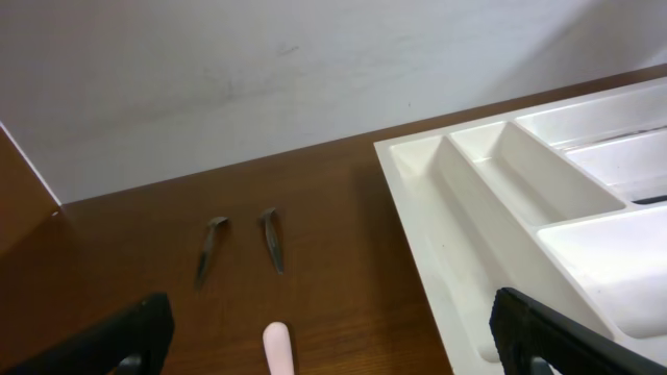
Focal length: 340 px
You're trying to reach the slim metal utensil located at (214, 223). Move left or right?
Left
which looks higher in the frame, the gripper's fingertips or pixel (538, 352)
The gripper's fingertips
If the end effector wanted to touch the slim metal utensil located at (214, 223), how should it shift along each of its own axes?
Left: 16.4 cm / down: 17.4 cm / forward: 32.1 cm
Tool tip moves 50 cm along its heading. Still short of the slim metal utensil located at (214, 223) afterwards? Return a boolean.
False
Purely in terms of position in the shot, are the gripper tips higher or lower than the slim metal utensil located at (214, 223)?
Lower
